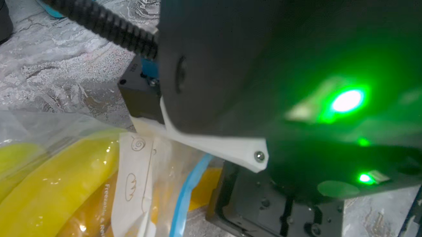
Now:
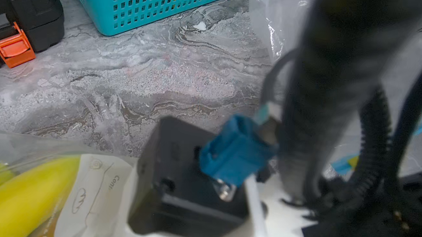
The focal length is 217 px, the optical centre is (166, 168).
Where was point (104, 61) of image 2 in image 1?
[60, 50]
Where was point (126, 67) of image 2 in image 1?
[86, 53]
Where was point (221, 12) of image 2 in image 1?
out of view
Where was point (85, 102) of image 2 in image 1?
[45, 98]
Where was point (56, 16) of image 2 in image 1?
out of view
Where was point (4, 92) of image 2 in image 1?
out of view
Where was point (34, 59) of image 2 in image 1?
out of view
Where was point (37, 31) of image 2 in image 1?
out of view
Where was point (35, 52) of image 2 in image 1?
out of view
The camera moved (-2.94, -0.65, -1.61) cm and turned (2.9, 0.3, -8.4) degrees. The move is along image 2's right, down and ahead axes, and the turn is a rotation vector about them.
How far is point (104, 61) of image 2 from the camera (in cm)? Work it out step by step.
Same point in image 1: (60, 50)
Lens distortion: small, but non-square pixels can throw off triangulation
Depth by eye ≈ 29.8 cm
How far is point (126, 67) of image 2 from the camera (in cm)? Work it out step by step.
Same point in image 1: (86, 53)
Lens distortion: small, but non-square pixels can throw off triangulation
Depth by eye ≈ 29.8 cm
